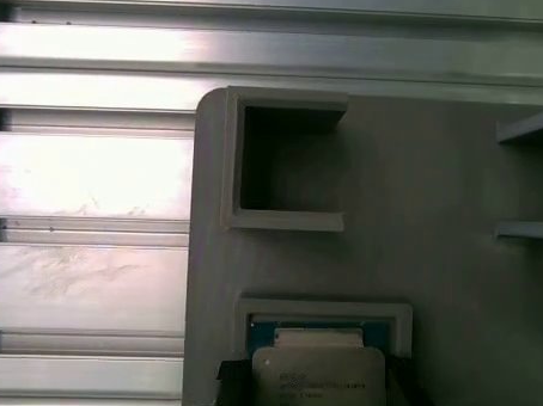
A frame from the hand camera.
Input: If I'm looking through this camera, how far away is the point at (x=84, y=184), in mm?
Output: 172 millimeters
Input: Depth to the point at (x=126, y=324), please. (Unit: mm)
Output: 172 millimeters
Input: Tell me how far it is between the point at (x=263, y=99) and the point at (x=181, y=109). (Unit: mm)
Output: 54 millimeters
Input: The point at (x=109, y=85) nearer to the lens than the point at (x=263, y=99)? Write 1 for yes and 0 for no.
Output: 0
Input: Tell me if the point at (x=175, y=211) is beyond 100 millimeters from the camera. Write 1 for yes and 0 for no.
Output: 1
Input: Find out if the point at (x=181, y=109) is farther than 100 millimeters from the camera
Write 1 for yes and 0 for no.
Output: 1
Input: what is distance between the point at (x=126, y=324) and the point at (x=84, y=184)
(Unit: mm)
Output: 52 millimeters
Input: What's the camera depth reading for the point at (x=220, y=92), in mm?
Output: 167 millimeters
